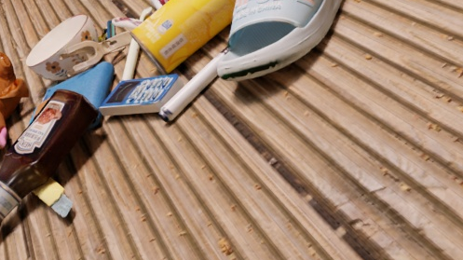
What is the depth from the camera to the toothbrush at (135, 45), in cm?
114.4
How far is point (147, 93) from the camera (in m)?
0.981
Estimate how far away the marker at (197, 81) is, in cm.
93.1
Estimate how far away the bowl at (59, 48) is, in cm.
123.2
